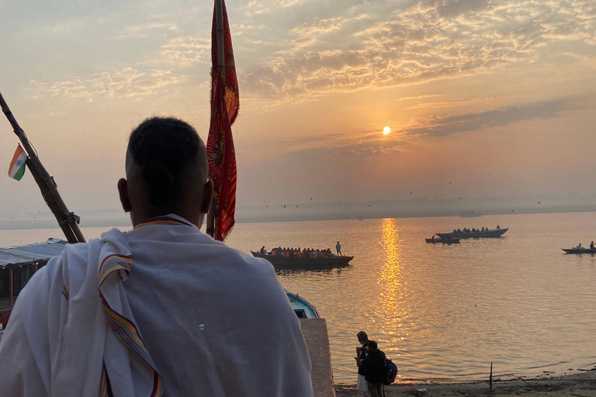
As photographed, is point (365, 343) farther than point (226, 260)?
Yes

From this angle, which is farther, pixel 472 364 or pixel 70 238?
pixel 472 364

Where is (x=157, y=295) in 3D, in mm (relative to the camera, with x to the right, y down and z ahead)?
(-369, 255, 1188)

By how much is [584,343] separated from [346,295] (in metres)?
17.5

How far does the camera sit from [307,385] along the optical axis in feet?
4.30

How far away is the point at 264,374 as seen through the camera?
1244 millimetres

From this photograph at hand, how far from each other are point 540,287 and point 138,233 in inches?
1781

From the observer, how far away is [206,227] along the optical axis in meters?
3.39

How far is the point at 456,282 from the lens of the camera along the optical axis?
144 ft

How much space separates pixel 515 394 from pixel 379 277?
34942 millimetres

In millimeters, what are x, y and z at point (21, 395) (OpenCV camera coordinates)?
(-704, 501, 1156)

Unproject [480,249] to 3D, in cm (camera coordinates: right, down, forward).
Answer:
(3078, 856, 7650)

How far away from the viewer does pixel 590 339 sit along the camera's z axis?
2311 centimetres

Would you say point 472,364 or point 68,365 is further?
point 472,364

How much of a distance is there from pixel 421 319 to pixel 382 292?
10.6 m

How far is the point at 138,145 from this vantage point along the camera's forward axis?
53.9 inches

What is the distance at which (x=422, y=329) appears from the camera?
25.8 meters

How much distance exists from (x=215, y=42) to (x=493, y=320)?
93.3 feet

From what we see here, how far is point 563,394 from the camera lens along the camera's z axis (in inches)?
503

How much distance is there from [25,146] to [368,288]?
3891cm

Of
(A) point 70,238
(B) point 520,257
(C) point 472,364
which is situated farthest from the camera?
(B) point 520,257

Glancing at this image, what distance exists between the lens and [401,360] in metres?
19.5

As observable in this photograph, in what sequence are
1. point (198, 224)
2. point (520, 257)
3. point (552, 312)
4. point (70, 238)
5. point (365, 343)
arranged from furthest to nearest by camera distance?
point (520, 257)
point (552, 312)
point (365, 343)
point (70, 238)
point (198, 224)
